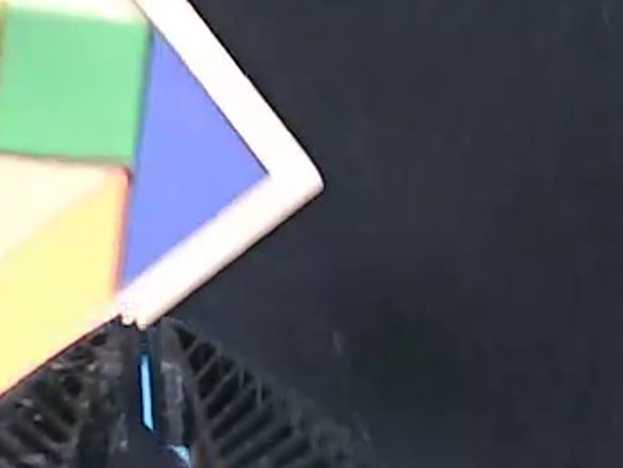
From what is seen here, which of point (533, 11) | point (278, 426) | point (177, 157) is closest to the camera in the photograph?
point (278, 426)

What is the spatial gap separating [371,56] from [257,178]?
4.5 centimetres

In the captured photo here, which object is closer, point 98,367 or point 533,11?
point 98,367

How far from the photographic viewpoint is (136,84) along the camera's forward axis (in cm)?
19.9

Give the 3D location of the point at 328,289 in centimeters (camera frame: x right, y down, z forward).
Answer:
(0.5, 1.5, 22.8)

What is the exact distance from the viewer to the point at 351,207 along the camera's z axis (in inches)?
8.90

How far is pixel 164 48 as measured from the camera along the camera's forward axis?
19.9 cm

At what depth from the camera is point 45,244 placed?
19.8 centimetres

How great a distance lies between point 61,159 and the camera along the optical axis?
197mm

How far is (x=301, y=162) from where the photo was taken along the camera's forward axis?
0.22m

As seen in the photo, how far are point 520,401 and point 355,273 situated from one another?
67 mm

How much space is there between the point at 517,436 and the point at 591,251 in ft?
0.20

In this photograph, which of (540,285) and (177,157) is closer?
(177,157)

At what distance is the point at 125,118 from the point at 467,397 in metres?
0.13

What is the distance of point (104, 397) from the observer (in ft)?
0.36

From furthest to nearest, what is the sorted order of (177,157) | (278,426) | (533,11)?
(533,11)
(177,157)
(278,426)

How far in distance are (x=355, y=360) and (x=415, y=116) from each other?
7.1cm

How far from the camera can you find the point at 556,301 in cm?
25.0

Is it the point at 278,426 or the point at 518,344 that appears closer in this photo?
the point at 278,426

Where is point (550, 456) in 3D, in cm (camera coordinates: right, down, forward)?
(7.2, 6.8, 26.0)

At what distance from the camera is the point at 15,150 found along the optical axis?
0.639 feet

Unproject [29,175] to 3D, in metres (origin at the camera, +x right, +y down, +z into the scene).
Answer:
(-0.070, -0.015, 0.195)
